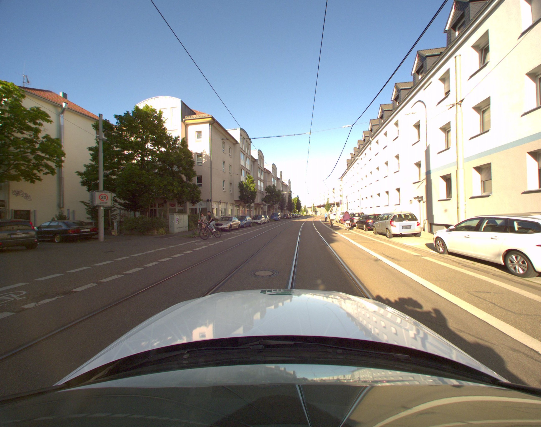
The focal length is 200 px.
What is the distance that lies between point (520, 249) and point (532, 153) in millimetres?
6243

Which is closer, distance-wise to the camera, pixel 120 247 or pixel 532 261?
pixel 532 261

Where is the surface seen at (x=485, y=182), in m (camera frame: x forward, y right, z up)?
(10.45, 10.91, 1.49)

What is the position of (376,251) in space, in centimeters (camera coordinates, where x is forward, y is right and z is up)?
(816, 412, -154)

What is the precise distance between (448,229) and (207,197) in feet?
73.4

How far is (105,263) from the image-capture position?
6586 mm

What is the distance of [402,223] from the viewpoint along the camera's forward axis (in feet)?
38.8

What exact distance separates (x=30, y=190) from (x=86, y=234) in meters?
15.9

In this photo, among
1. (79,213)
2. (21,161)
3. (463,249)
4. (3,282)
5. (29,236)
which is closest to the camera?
(3,282)

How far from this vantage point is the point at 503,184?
8.85m

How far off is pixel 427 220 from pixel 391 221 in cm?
436

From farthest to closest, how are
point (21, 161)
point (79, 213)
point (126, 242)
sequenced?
point (79, 213), point (21, 161), point (126, 242)

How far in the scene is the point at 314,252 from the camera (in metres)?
7.76

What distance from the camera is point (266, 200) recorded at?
44.1 m

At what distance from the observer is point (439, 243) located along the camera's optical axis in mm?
7637

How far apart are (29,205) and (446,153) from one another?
37344 millimetres

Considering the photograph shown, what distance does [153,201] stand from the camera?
15721 mm

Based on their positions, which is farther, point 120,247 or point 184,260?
point 120,247

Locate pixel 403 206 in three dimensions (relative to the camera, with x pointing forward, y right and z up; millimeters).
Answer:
(17847, 11403, 525)

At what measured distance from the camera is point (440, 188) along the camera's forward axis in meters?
13.0

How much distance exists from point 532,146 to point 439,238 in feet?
16.3

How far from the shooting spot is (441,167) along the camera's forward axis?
42.0 feet

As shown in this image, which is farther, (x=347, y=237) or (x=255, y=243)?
(x=347, y=237)
